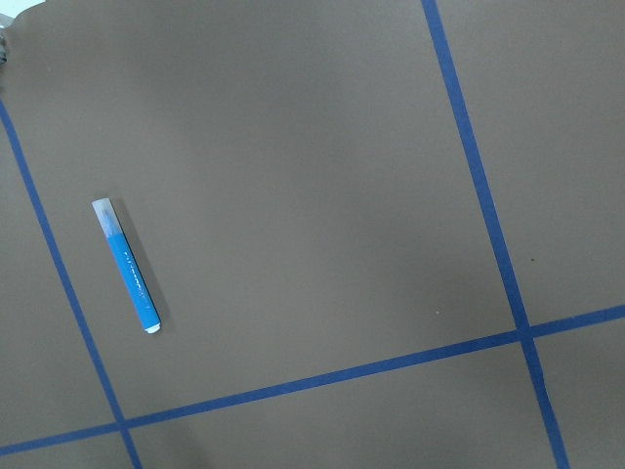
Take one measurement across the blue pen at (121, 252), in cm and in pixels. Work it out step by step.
Physical size ~ 13.4 cm
Edge pixels: (99, 199), (155, 331)
Apparent size = sqrt((155 - 99)**2 + (331 - 199)**2) = 143 px
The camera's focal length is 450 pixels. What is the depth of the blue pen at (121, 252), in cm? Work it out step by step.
Distance from the camera = focal length * physical size / apparent size = 450 * 13.4 / 143 = 42.2 cm
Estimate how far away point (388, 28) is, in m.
0.354
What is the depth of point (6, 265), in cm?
46.1
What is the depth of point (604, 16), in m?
0.321
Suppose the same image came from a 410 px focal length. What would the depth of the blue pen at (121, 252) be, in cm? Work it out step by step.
Distance from the camera = focal length * physical size / apparent size = 410 * 13.4 / 143 = 38.4 cm
